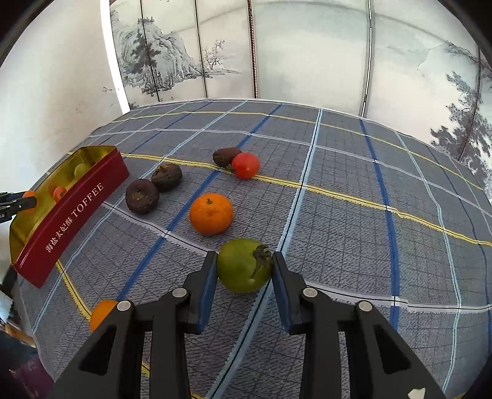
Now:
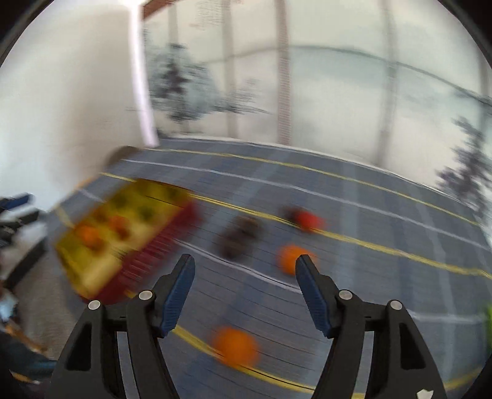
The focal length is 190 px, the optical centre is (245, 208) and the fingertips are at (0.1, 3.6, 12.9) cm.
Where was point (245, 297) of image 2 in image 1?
[138, 257]
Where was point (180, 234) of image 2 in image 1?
[100, 192]
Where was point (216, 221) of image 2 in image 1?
[139, 175]
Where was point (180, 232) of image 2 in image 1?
[99, 191]
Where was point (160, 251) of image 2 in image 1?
[74, 212]
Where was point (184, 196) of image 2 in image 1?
[98, 153]
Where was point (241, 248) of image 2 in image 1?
[149, 201]
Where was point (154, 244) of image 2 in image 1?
[68, 205]
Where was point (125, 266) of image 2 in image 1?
[40, 229]
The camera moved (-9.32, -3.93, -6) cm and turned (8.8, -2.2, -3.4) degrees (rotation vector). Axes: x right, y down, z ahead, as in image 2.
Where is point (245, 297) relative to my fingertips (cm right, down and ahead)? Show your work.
Match in image 1: (138, 257)
Lens distortion: too large to triangulate
Depth by eye ~ 20.2 cm
Right of the camera ~ 0.1 cm
Down from the camera ~ 10.3 cm
From the fingertips = (right, down, depth) - fingertips = (0.1, 10.3, 20.2) - (0.1, 3.6, 12.9) = (0.0, 6.7, 7.3) cm
Would the fingertips close on that exact spot? no
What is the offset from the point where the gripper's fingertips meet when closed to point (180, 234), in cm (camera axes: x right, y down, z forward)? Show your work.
Match in image 1: (100, 192)
Lens distortion: too large to triangulate
Depth by eye ~ 27.0 cm
Right of the camera ~ -9.6 cm
Down from the camera ~ 3.8 cm
From the fingertips = (right, down, depth) - fingertips = (-9.6, 3.8, 27.0) - (0.1, 3.6, 12.9) = (-9.7, 0.2, 14.1) cm
Would the fingertips close on that exact spot? no
